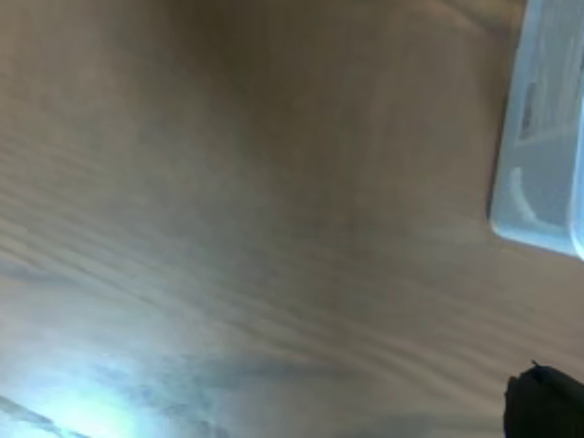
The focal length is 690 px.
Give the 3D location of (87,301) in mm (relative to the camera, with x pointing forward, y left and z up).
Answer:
(332, 101, -41)

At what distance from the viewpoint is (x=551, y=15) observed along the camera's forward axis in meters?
0.342

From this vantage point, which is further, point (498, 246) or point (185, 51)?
point (498, 246)

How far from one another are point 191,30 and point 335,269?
14.0 cm

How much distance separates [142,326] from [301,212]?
97 mm

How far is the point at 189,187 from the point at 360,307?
103 mm

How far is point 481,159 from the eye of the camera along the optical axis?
0.365 meters

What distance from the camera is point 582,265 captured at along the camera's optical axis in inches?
14.73

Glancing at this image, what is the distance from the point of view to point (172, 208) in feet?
1.112

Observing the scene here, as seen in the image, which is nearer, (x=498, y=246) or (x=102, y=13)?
(x=102, y=13)

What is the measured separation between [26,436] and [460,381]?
21.5 cm

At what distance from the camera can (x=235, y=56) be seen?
34.4 cm

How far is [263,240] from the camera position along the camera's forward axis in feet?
1.139

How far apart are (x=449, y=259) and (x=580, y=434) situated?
279 millimetres

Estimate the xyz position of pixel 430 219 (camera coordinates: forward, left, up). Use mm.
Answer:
(361, -67, 1)

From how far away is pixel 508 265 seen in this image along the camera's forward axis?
1.207 feet

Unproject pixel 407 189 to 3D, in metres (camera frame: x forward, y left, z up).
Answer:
(0.359, -0.056, 0.015)

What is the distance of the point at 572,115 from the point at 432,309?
4.71 inches

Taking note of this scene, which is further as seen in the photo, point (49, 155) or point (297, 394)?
point (297, 394)

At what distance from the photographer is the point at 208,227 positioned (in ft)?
1.123

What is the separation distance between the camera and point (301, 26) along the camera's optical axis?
1.146 ft
